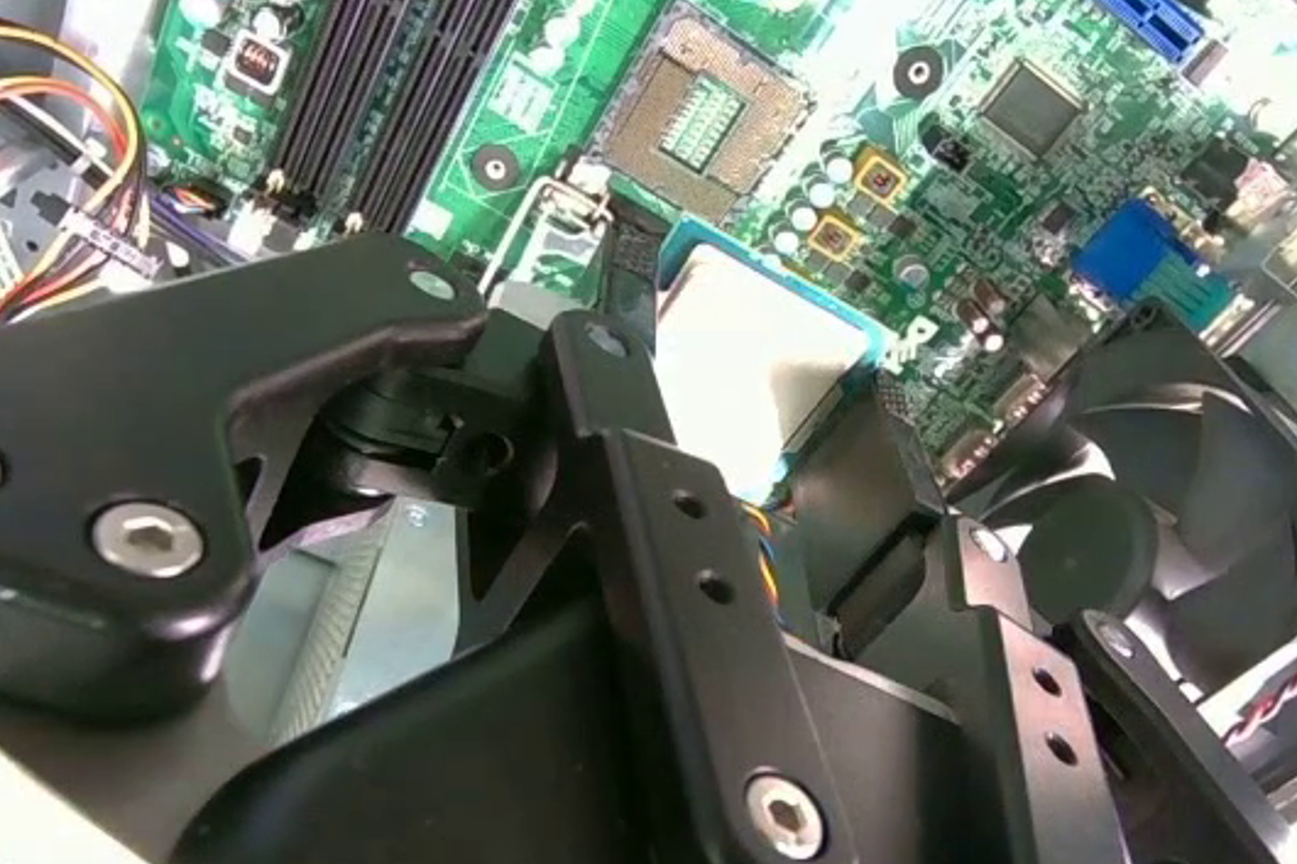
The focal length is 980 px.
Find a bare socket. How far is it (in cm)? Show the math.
Position in the image: (698, 111)
Edges: (646, 187), (745, 50)
Span in pixels = √((745 − 646)² + (187 − 50)²) = 169 px
Physical span ≈ 4.0 cm
Depth = focal length × physical span / span in pixels = 980 × 4.0 / 169 = 23.2 cm
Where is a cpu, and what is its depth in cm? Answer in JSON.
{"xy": [759, 343], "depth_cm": 15.0}
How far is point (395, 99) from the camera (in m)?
0.229
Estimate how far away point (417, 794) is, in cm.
6.2
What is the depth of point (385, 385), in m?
0.102
